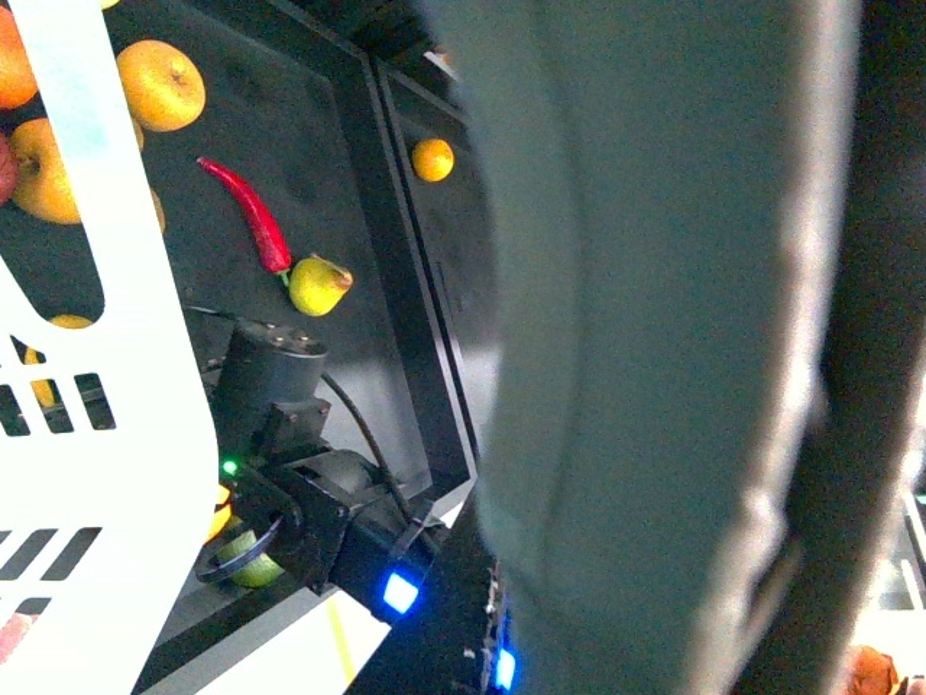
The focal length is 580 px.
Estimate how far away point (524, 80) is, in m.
0.080
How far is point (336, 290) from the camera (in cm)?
72.1
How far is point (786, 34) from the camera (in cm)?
6.7
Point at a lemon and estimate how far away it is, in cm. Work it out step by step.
Location: (320, 283)
Endpoints: (298, 307), (333, 263)
Span in pixels = sqrt((333 - 298)**2 + (307 - 263)**2) = 56 px
Physical span ~ 7.0 cm
Distance = focal length * physical span / span in pixels = 580 * 7.0 / 56 = 72.5 cm
